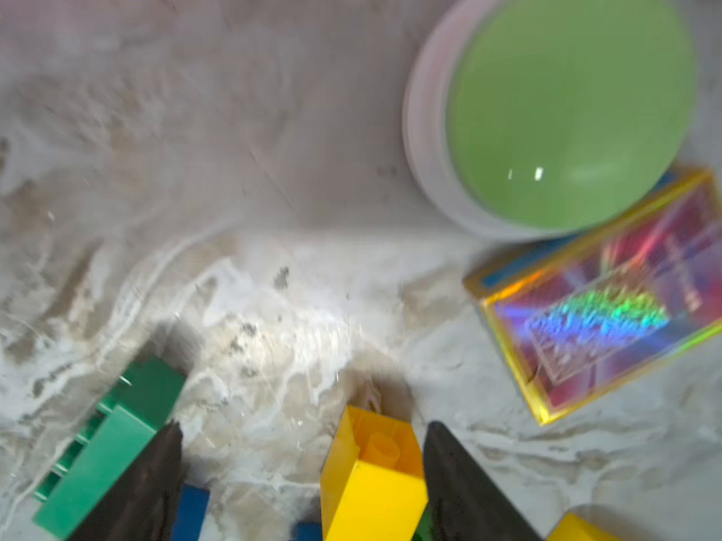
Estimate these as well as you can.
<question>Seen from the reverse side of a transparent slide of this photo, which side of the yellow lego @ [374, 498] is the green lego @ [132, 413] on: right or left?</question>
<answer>Right</answer>
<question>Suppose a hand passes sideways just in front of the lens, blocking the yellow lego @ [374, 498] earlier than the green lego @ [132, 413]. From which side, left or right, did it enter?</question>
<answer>Right</answer>
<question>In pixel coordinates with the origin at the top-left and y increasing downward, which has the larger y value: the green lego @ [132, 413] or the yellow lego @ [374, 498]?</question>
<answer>The yellow lego</answer>
